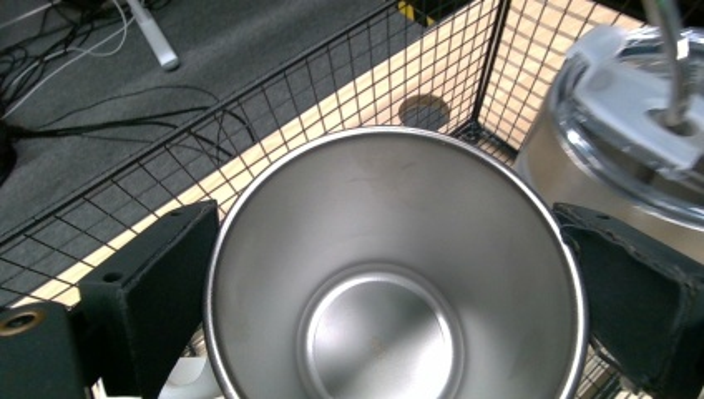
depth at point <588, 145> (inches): 4.4
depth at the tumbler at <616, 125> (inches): 4.7
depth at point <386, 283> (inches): 4.6
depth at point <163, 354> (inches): 2.7
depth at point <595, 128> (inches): 4.6
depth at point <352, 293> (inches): 4.6
